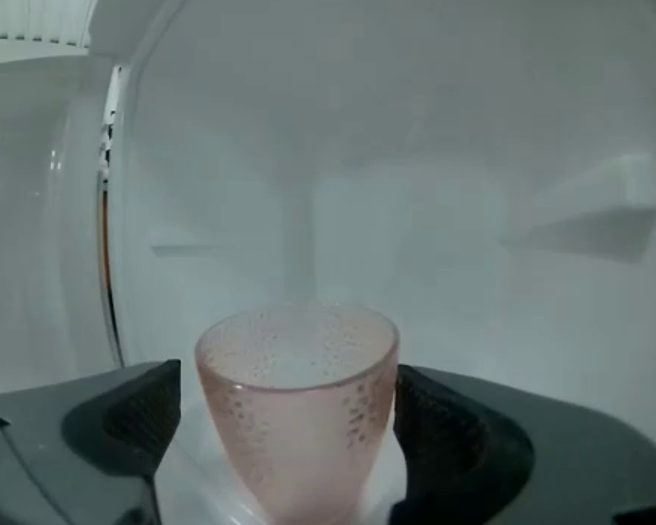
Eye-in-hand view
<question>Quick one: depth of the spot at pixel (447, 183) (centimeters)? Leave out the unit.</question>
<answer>16.3</answer>
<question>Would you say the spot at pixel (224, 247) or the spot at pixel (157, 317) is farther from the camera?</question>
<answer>spot at pixel (224, 247)</answer>
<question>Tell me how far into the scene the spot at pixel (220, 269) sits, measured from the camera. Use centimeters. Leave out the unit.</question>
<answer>18.8</answer>
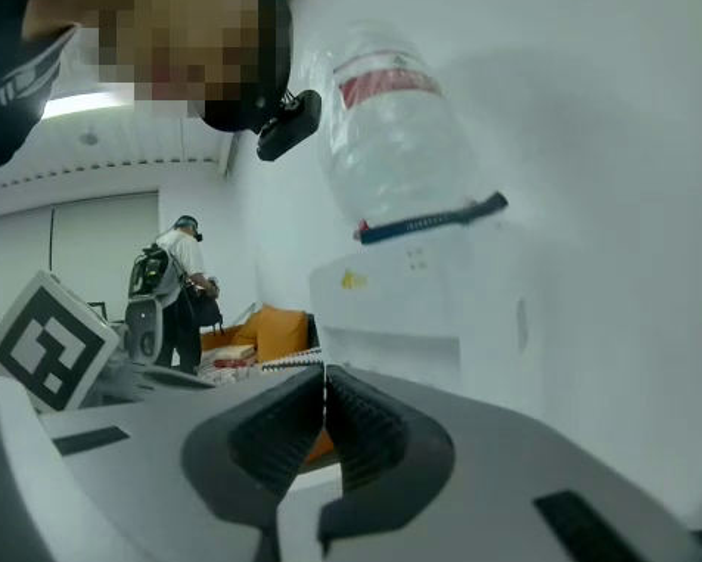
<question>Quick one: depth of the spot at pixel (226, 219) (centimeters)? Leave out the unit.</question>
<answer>268.2</answer>
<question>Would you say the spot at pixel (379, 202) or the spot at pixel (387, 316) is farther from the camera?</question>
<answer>spot at pixel (379, 202)</answer>
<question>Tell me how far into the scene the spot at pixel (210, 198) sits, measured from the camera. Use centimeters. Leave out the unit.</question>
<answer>260.3</answer>
